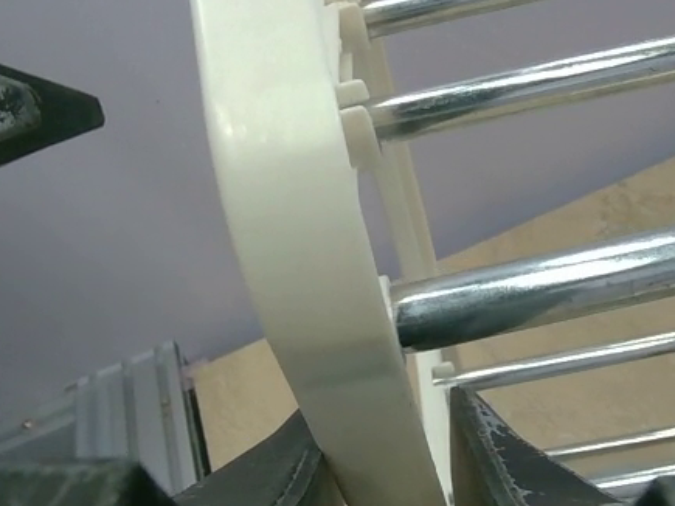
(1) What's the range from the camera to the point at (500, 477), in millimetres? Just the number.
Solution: 84
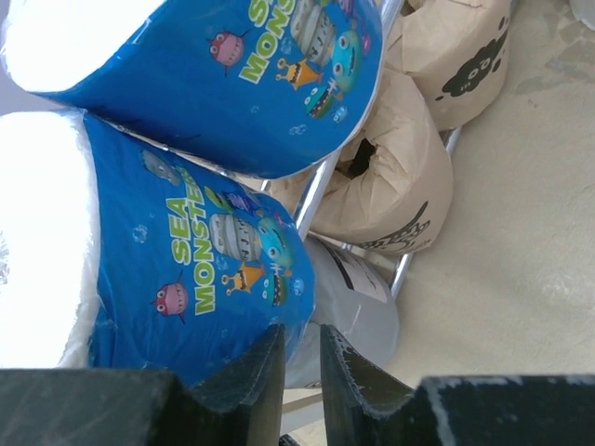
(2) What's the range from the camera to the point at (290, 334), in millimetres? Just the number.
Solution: 158
